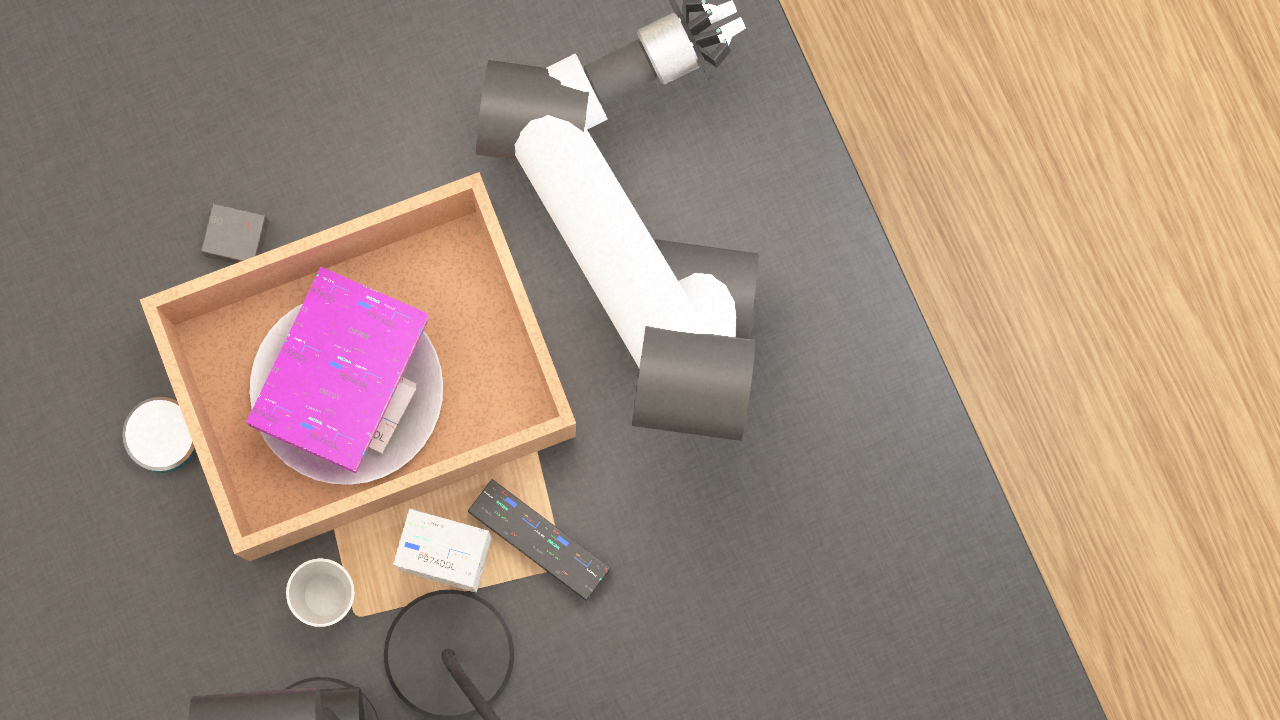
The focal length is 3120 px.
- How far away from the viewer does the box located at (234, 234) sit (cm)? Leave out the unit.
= 357
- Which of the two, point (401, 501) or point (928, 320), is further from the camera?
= point (928, 320)
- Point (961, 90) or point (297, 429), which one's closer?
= point (297, 429)
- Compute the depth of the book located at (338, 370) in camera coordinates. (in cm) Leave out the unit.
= 348
